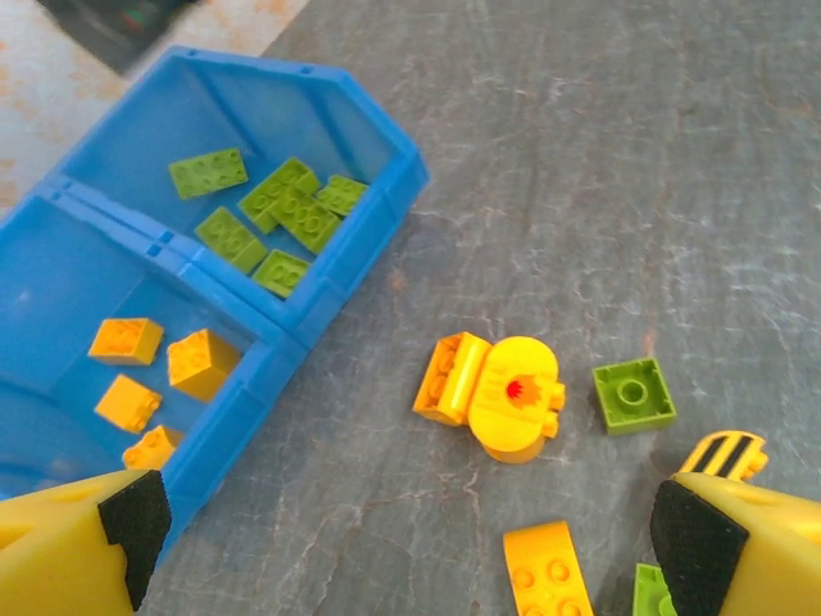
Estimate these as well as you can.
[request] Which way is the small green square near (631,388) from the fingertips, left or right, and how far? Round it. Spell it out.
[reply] Eleven centimetres to the right
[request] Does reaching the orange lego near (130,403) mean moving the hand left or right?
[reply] Left
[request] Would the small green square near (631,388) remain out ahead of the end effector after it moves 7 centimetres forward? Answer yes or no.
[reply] Yes
